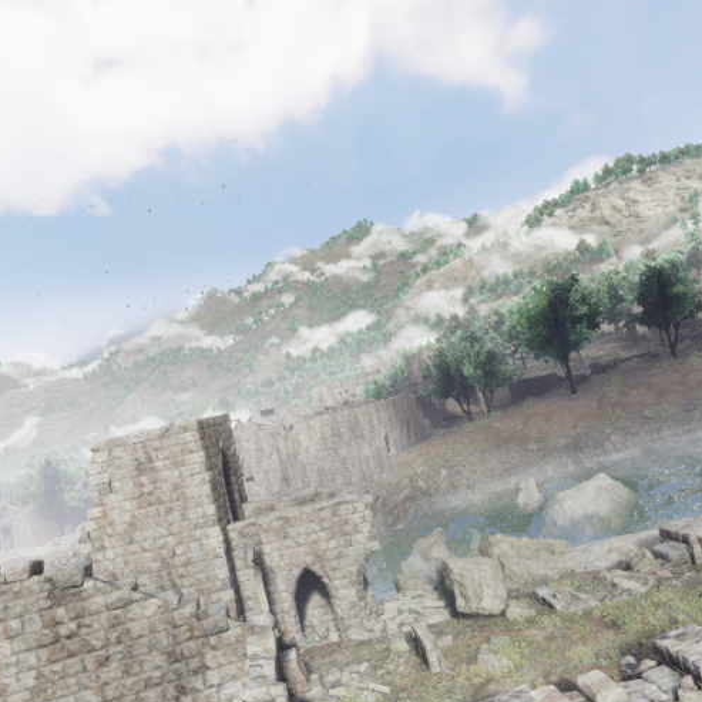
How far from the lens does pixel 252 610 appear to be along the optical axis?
58.7ft

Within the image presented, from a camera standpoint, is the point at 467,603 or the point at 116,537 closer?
the point at 467,603

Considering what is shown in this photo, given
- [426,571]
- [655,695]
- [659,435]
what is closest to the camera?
[655,695]

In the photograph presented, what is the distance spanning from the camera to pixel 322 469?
46.3 meters

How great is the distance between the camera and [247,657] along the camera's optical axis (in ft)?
41.4

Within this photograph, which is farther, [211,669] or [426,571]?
[426,571]

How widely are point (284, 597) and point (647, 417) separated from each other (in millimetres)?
37633

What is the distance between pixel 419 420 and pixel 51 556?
46.1m

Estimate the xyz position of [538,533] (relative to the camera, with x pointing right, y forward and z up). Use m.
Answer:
(12.16, 29.62, -12.04)

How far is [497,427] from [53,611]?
1696 inches

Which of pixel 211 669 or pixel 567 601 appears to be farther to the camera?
pixel 567 601

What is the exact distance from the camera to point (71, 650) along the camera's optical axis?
11.7 m

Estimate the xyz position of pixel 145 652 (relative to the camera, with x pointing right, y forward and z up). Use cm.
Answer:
(-579, 1207, -856)

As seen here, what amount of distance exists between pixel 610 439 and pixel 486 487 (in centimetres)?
1194

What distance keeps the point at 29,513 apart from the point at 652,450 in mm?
90017

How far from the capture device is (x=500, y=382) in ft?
173

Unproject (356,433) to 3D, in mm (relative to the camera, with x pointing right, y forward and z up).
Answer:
(473, 44528, -8397)

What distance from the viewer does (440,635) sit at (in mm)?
15442

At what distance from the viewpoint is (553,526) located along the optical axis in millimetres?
29285

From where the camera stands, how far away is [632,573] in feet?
51.1

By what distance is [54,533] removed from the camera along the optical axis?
74.3m

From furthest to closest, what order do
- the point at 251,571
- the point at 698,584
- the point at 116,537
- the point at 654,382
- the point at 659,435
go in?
the point at 654,382, the point at 659,435, the point at 251,571, the point at 116,537, the point at 698,584

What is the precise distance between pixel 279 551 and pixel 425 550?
1307cm
